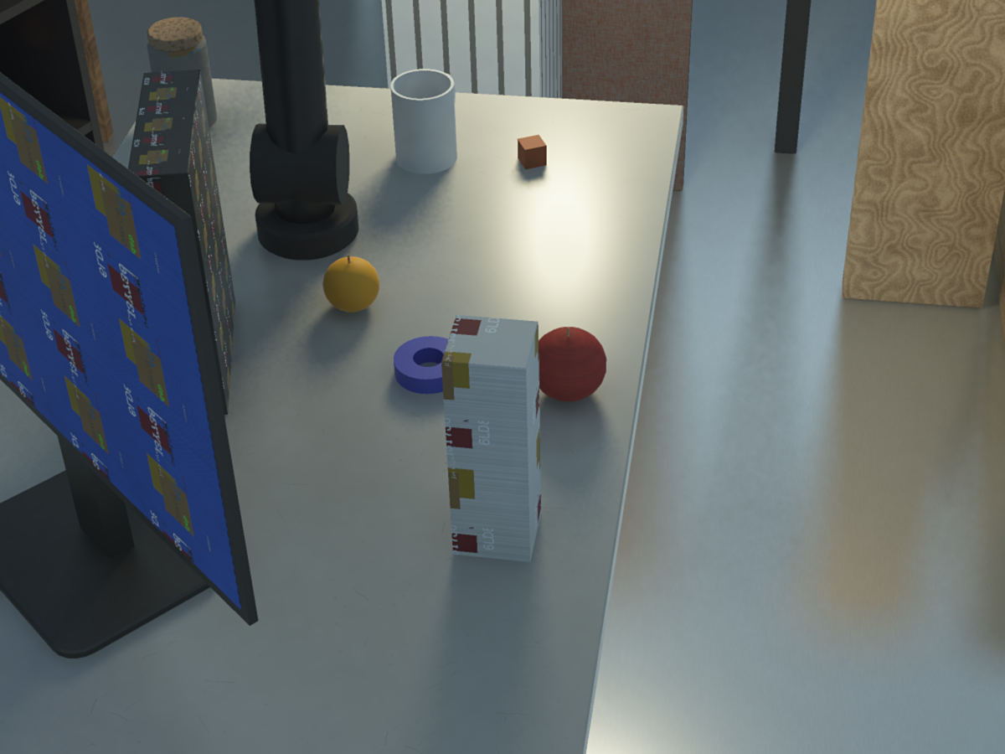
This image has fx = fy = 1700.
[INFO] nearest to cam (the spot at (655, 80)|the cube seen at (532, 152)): cube seen at (532, 152)
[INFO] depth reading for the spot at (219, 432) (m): 1.2
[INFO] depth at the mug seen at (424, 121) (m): 2.0
